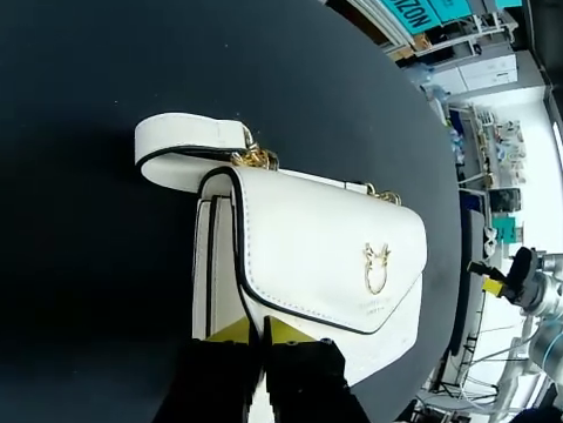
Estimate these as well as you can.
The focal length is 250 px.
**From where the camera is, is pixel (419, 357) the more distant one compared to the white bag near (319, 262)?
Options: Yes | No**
Yes

